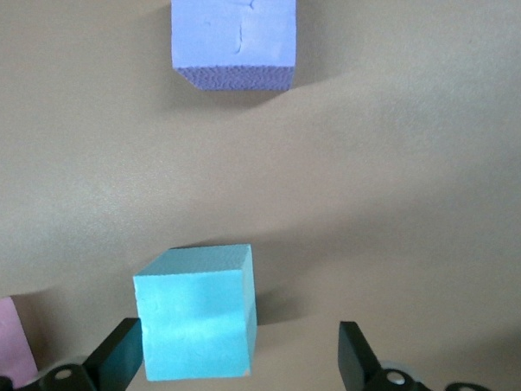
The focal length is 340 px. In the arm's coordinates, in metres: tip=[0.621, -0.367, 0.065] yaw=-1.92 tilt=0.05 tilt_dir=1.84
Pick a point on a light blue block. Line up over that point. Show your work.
Light blue block: pixel (194, 291)
Going straight down, the gripper lands at: (243, 326)
Offset right in the picture ~ -0.025 m
Offset up in the picture ~ 0.020 m
Picture right, in the arm's axes = (cos(yaw), sin(yaw)) = (cos(-1.92), sin(-1.92)) = (-0.342, -0.940)
Picture up, in the arm's axes = (-sin(yaw), cos(yaw)) = (0.940, -0.342)
Move = offset right * picture right + offset up * picture up = -0.025 * (-0.342, -0.940) + 0.020 * (0.940, -0.342) = (0.027, 0.017) m
Target = tip + move = (0.621, -0.367) + (0.027, 0.017) = (0.648, -0.350) m
Length of the move = sqrt(0.027**2 + 0.017**2) = 0.032 m
Already lined up (within 0.02 m)? 0.032 >= 0.02, so no
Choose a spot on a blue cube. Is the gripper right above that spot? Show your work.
Blue cube: pixel (229, 43)
Going straight down, the gripper lands at: (243, 326)
Offset right in the picture ~ -0.002 m
Offset up in the picture ~ 0.140 m
Picture right, in the arm's axes = (cos(yaw), sin(yaw)) = (cos(-1.92), sin(-1.92)) = (-0.342, -0.940)
Picture up, in the arm's axes = (-sin(yaw), cos(yaw)) = (0.940, -0.342)
Move = offset right * picture right + offset up * picture up = -0.002 * (-0.342, -0.940) + 0.140 * (0.940, -0.342) = (0.132, -0.046) m
Target = tip + move = (0.621, -0.367) + (0.132, -0.046) = (0.753, -0.413) m
Length of the move = sqrt(0.132**2 + (-0.046)**2) = 0.140 m
Lined up (within 0.02 m)? 0.140 >= 0.02, so no
